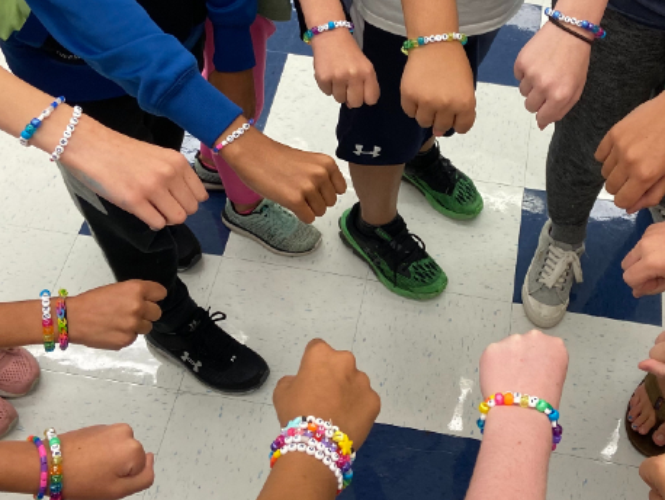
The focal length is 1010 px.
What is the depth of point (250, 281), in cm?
190.5
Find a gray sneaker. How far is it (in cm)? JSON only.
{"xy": [551, 279], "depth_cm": 185.6}
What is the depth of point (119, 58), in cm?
125.1
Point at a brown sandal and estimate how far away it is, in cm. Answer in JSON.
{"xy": [659, 419], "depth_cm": 173.1}
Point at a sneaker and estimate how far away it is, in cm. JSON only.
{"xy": [212, 355], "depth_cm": 174.2}
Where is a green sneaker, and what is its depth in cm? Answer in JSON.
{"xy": [395, 256], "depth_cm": 187.0}
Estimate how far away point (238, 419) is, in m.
1.744
